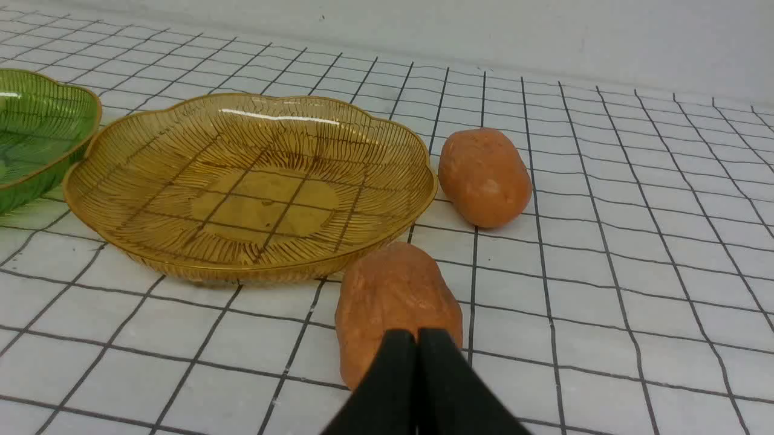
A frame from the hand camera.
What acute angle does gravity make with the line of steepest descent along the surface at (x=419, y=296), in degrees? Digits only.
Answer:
75
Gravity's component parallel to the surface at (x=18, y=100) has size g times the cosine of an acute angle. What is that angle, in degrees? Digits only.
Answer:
12
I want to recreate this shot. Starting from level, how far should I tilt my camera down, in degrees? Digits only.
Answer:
33
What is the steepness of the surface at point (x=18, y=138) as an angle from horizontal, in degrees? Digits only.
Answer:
9
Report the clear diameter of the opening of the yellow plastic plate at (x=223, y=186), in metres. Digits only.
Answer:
0.23
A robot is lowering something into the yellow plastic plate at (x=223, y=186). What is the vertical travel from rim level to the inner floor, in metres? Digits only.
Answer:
0.04
